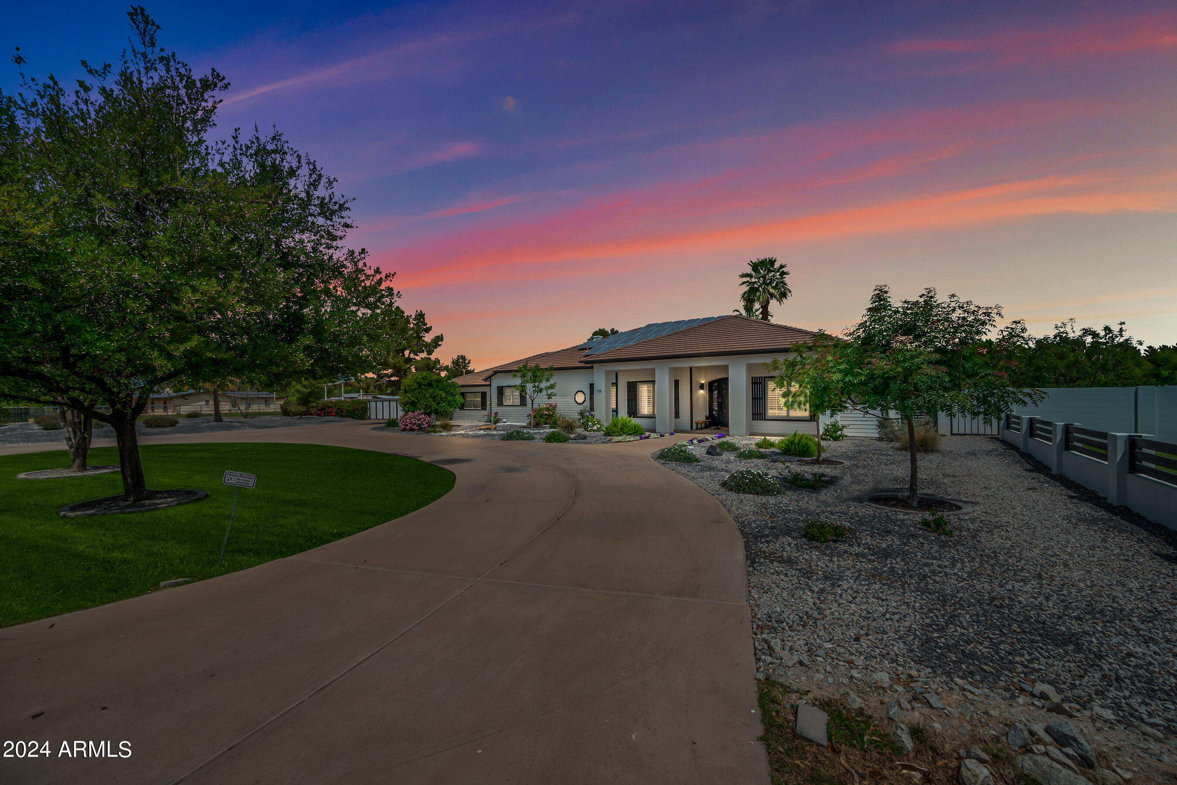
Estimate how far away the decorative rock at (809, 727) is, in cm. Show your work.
Edge pixels: (800, 702), (825, 746)
True size ≈ 31.1 cm
Size in pixels = √((825 − 800)² + (746 − 702)²) = 51 px
Focal length ≈ 470 px
Depth = focal length × true size ÷ size in pixels = 470 × 31.1 ÷ 51 = 286.6 cm
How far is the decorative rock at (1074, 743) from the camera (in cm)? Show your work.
Edge pixels: (1052, 722), (1094, 766)
True size ≈ 35.8 cm
Size in pixels = √((1094 − 1052)² + (766 − 722)²) = 61 px
Depth = focal length × true size ÷ size in pixels = 470 × 35.8 ÷ 61 = 275.8 cm
